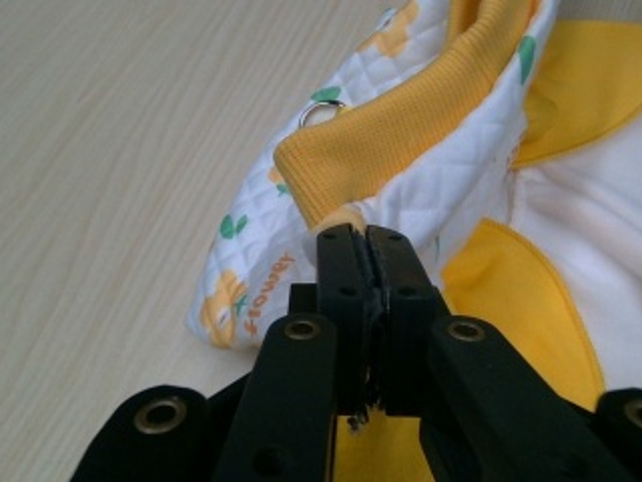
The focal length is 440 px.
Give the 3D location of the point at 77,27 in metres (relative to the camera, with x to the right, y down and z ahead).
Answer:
(-0.183, -0.160, 0.325)

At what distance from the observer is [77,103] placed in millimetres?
287

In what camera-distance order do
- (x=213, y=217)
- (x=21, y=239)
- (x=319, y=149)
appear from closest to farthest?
(x=319, y=149) → (x=213, y=217) → (x=21, y=239)

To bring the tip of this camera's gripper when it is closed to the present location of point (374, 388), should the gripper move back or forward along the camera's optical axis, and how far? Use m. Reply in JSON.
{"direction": "back", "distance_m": 0.028}

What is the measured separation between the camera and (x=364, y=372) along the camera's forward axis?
0.083 meters

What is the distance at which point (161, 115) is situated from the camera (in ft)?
0.868

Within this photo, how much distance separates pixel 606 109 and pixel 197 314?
0.203m

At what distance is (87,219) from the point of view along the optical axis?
0.797 ft

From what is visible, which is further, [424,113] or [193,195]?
[193,195]

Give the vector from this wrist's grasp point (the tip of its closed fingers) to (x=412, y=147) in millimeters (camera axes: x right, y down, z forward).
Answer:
(18, -37, 23)

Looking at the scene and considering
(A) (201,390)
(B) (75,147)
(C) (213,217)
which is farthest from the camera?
(B) (75,147)

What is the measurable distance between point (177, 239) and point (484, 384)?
191mm

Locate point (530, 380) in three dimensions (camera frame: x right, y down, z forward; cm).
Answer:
(3.0, 2.0, 6.1)

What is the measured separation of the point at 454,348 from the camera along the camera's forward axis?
68mm

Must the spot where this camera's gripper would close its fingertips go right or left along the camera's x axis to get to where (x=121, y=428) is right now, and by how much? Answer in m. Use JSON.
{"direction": "left", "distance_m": 0.036}

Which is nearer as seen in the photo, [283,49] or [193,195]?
[193,195]

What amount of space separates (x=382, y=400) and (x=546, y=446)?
0.037m

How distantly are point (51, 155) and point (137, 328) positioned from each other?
0.460 ft

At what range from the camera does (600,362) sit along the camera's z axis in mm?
160

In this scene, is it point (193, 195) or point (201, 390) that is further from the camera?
point (193, 195)

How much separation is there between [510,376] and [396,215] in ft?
0.255

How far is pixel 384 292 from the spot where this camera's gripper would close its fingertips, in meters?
0.028

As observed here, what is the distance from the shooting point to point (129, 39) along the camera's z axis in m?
0.304

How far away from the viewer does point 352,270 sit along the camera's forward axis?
89 millimetres

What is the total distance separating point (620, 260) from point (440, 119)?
102 mm

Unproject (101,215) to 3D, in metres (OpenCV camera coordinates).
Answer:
(-0.122, -0.014, 0.242)

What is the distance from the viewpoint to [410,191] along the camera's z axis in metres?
0.134
